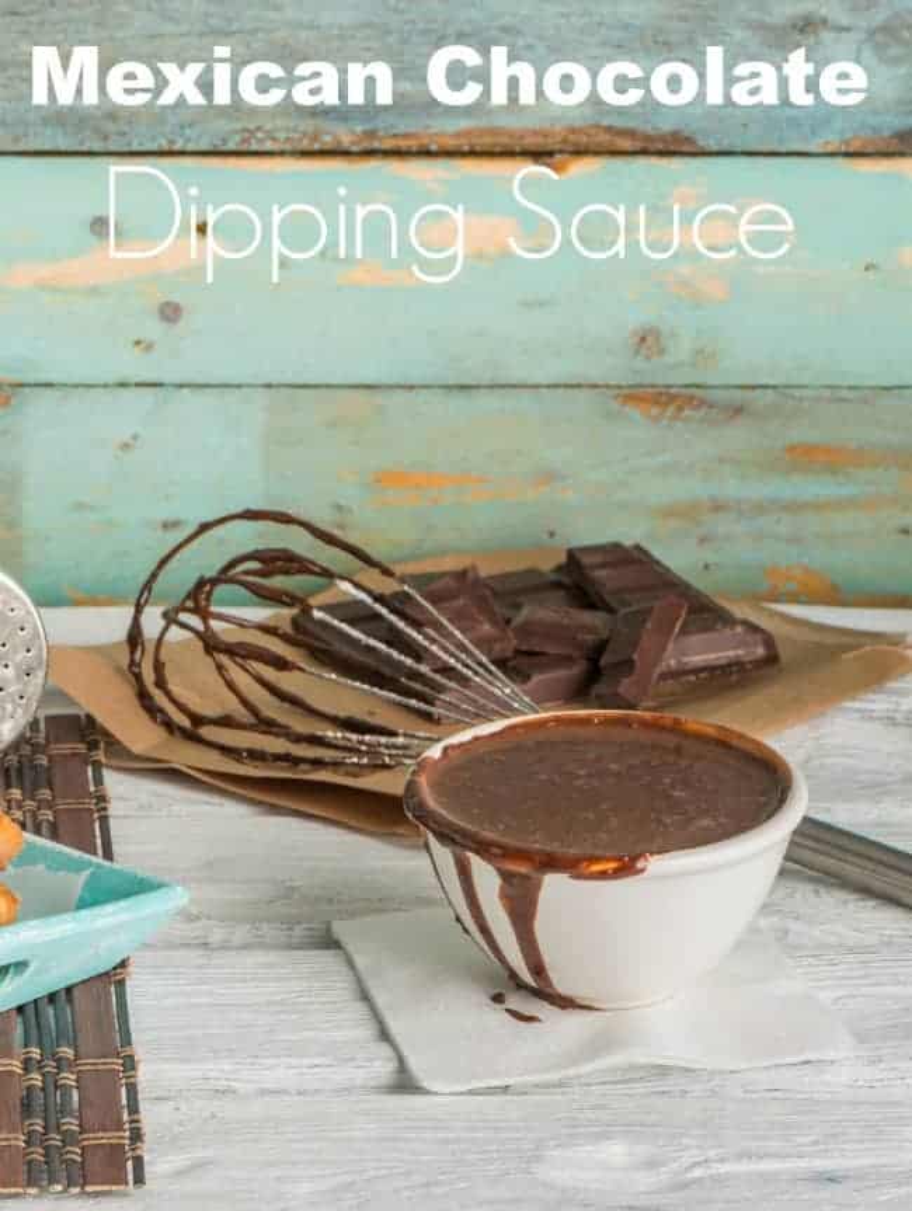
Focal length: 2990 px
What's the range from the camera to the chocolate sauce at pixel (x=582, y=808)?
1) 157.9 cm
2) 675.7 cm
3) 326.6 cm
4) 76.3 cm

4

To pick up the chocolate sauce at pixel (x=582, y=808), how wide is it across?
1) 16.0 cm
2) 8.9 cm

2

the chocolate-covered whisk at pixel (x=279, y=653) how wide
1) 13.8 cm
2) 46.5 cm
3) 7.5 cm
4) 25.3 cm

3

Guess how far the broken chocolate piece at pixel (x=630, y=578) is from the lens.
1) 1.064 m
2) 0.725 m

1

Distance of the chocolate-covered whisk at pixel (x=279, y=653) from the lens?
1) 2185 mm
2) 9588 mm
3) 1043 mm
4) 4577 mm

3

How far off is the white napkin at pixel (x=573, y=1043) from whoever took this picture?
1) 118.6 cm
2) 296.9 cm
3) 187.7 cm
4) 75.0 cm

4

